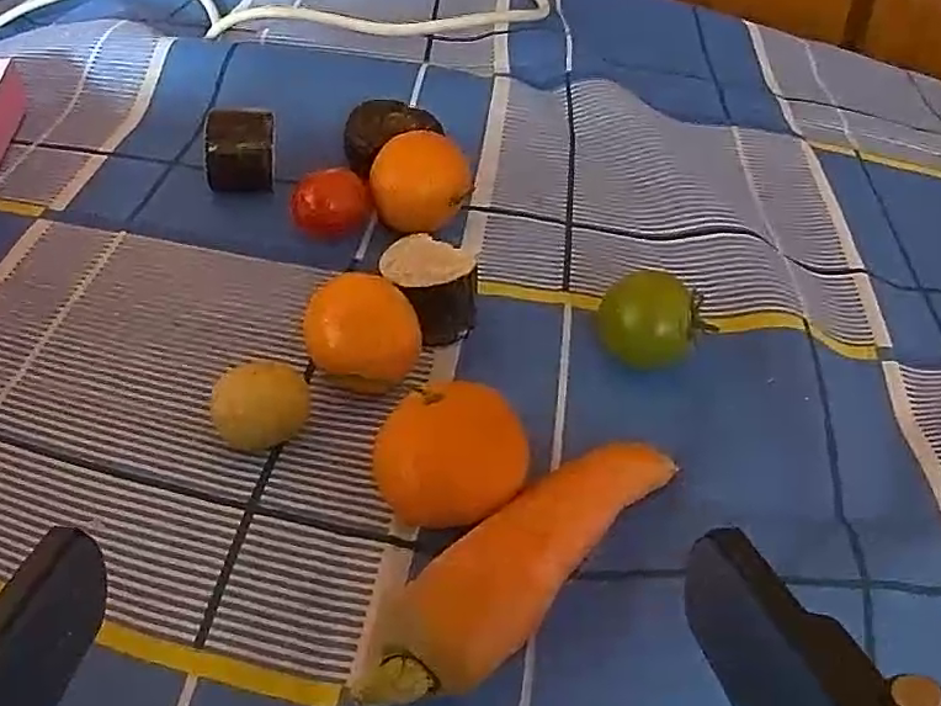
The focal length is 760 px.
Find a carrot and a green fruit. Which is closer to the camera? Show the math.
Carrot: pixel (473, 606), depth ≈ 15.3 cm
Green fruit: pixel (652, 317), depth ≈ 22.5 cm
Comparison: 15.3 < 22.5
Answer: carrot
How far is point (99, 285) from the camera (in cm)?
26.0
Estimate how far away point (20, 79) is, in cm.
33.4
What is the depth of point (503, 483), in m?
0.181
